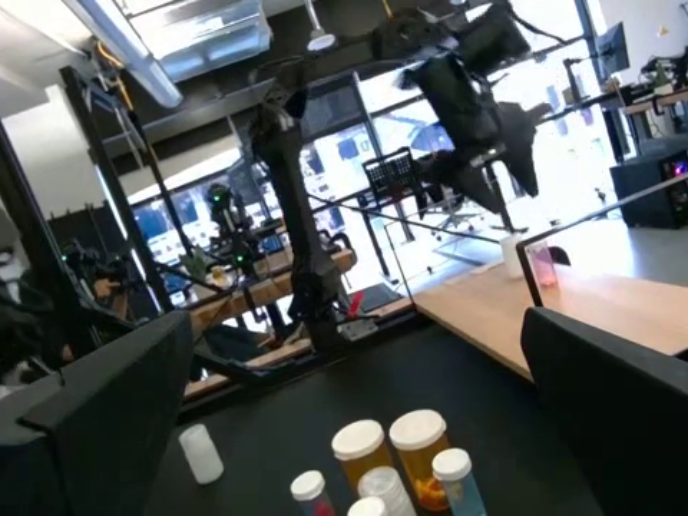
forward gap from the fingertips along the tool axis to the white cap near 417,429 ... 20.2 cm.
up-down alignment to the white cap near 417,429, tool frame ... Down: 20.0 cm.
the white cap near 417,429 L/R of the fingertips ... Right.
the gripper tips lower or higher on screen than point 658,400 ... Higher.
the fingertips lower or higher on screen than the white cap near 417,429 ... Higher.
